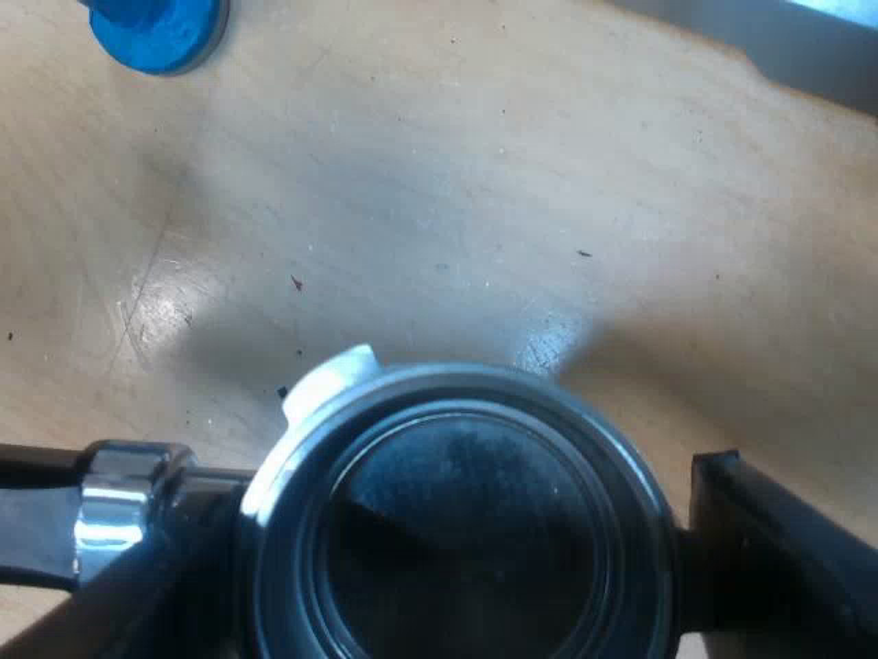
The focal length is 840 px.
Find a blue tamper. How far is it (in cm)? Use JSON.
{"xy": [158, 30], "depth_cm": 28.9}
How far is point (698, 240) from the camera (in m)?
0.26
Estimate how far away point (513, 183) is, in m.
0.28
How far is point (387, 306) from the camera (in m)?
0.29
